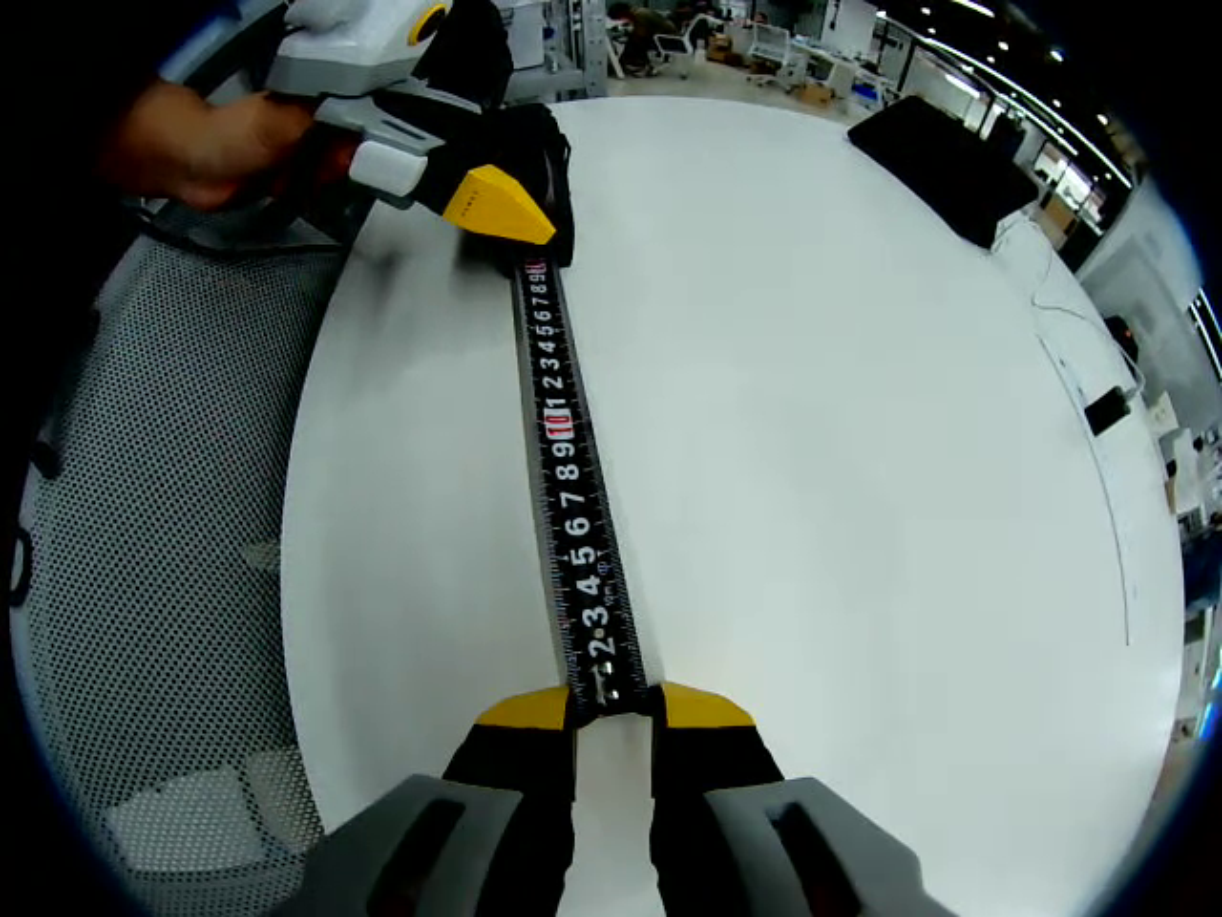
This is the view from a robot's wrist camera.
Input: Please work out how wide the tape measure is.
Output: around 0.9 inches
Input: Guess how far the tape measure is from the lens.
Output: around 4.6 inches
